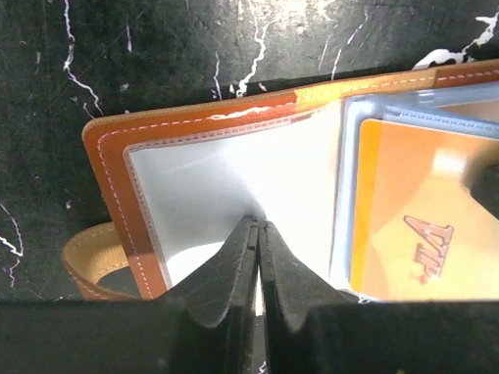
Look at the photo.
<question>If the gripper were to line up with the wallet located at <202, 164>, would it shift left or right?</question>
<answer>Left</answer>
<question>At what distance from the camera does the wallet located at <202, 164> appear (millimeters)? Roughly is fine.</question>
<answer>125 millimeters</answer>
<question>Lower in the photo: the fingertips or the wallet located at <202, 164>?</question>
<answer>The fingertips</answer>
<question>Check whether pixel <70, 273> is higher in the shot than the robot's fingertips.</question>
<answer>No</answer>
